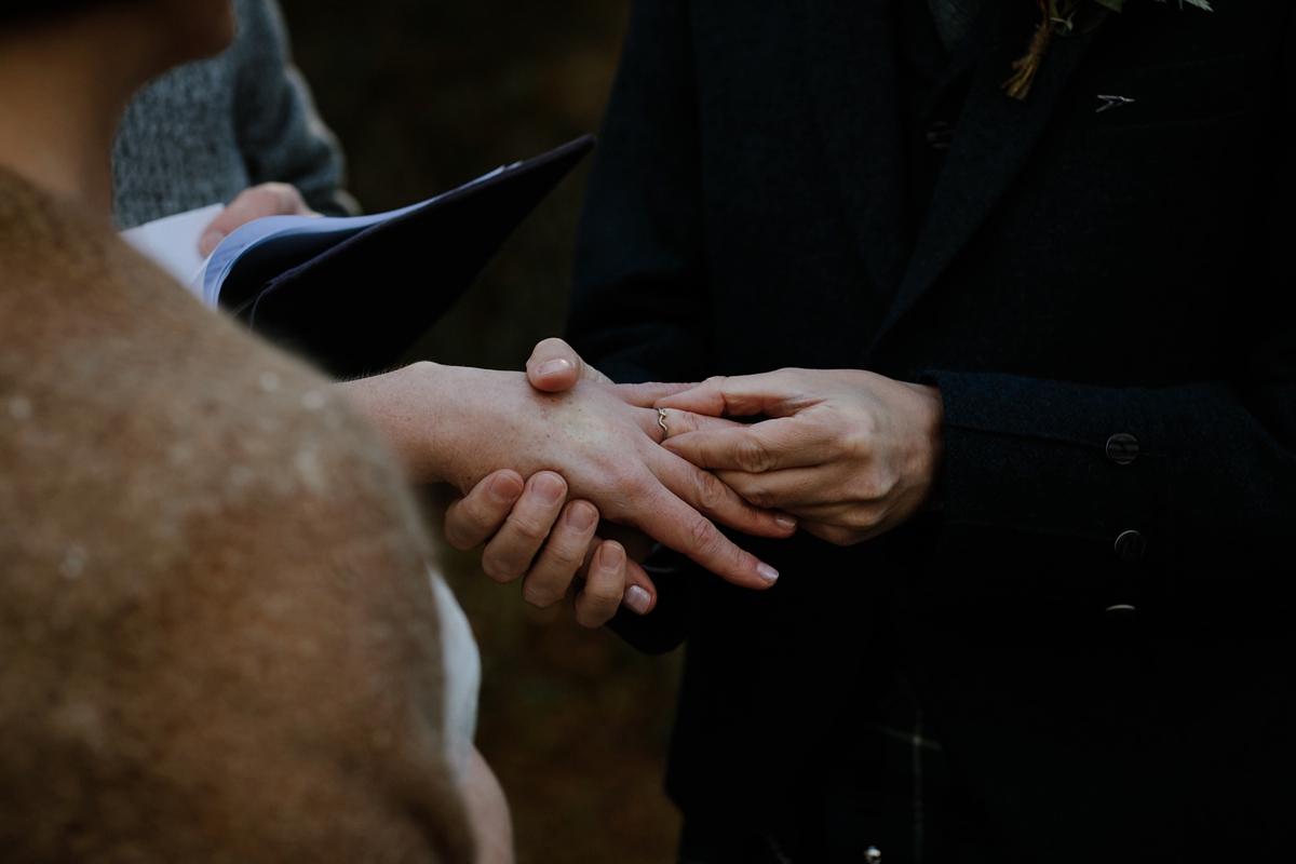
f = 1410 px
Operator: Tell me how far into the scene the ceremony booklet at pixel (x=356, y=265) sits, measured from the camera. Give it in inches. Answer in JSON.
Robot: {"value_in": 27.6}
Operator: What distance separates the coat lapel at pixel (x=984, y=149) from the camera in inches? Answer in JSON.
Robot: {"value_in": 30.3}
